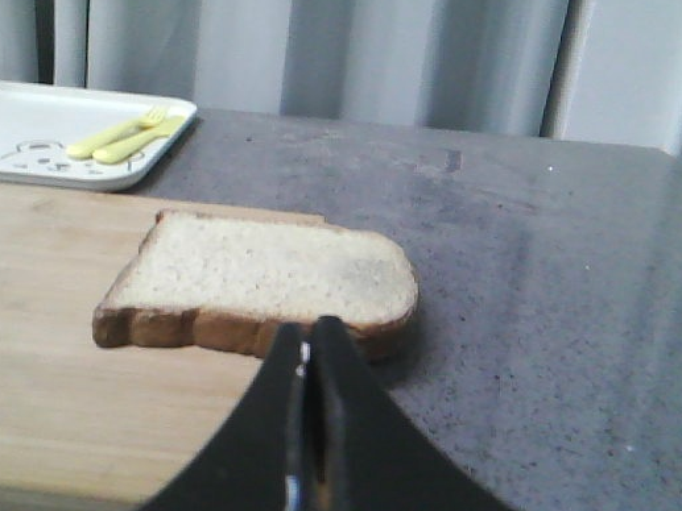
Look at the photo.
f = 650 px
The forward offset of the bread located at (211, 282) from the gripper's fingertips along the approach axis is 0.166 m.
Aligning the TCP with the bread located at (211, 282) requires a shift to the left.
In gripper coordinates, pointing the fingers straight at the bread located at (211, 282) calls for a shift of 0.046 m to the left and 0.073 m down.
